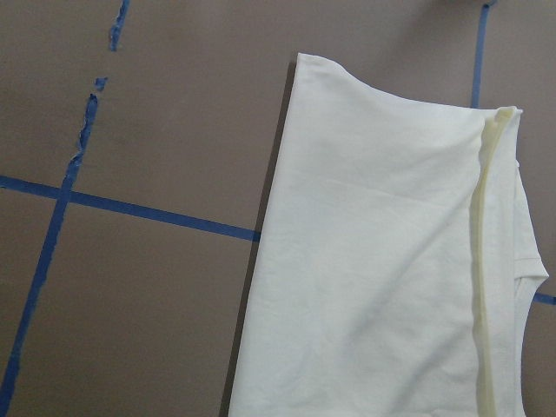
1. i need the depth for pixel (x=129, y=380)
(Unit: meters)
0.339 meters
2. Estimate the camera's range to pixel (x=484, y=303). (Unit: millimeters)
431 millimeters
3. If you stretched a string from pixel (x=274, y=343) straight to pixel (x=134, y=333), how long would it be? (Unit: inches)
4.9 inches
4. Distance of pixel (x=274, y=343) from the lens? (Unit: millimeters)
370 millimeters
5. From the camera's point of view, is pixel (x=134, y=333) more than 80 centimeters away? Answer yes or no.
no
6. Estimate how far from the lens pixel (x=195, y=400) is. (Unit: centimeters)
35.0 centimeters
